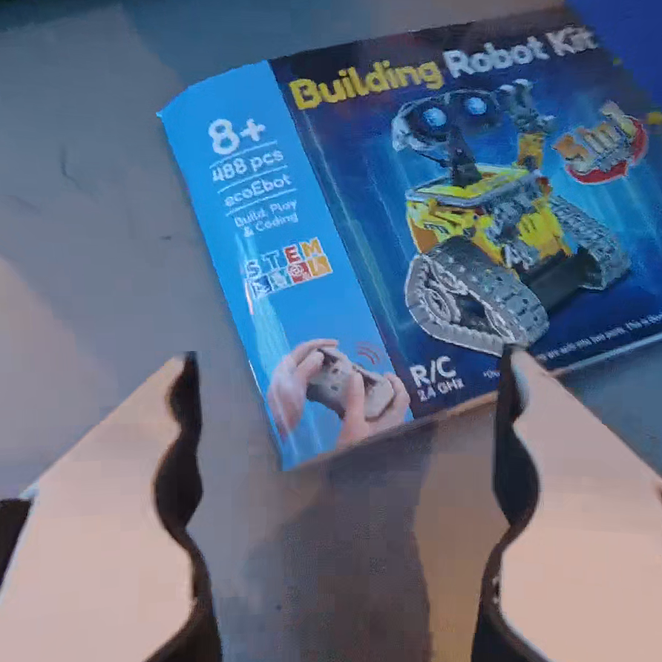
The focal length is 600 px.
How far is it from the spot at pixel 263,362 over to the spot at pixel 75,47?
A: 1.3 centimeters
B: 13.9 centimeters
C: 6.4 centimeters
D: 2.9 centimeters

B

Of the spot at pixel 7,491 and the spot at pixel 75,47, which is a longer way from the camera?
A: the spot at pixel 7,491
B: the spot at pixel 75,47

B

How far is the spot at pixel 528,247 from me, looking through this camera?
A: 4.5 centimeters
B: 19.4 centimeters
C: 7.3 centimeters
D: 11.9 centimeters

B

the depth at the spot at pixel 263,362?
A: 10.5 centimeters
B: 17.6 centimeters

B

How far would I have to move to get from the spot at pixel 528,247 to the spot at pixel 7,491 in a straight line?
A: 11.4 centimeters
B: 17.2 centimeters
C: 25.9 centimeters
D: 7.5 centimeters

B

